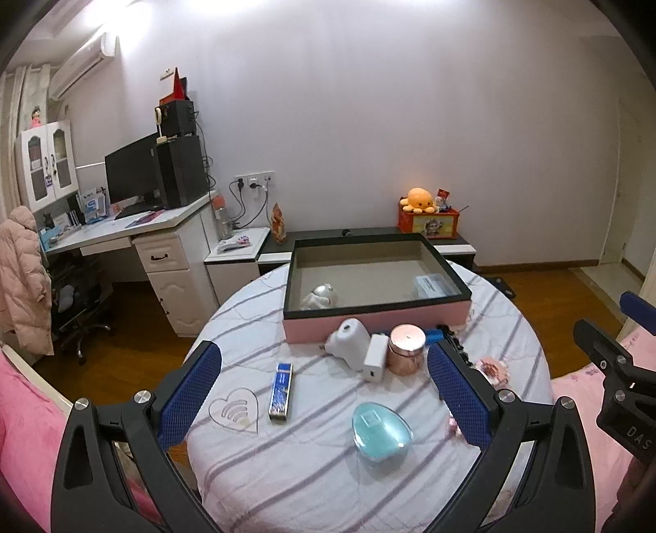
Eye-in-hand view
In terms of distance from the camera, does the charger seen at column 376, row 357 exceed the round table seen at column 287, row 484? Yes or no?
yes
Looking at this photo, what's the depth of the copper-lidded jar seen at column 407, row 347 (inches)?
Maybe 10.7in.
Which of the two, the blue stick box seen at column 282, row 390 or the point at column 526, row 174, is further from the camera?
The point at column 526, row 174 is deeper.
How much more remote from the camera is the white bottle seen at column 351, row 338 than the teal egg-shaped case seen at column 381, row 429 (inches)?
Estimated 3.7in.
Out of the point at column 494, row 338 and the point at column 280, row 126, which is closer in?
The point at column 494, row 338 is closer.
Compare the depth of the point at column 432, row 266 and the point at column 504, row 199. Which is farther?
The point at column 504, row 199, it's more distant.
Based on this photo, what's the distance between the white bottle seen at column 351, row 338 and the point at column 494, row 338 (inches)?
Roughly 9.1in.
